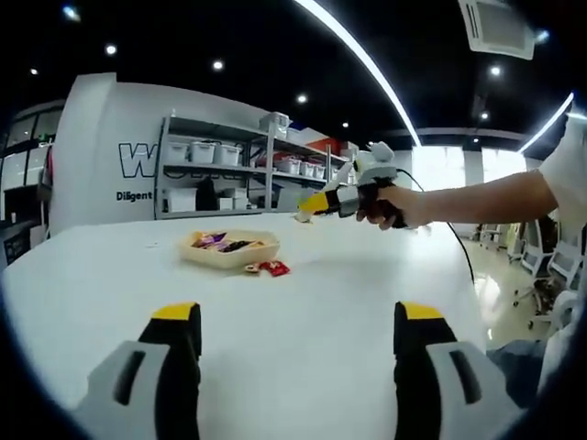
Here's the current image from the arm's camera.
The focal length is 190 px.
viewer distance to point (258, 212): 2.55 m.
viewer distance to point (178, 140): 2.09 m.
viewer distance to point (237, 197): 2.59 m.
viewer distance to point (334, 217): 1.24 m.
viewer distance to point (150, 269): 0.25 m.
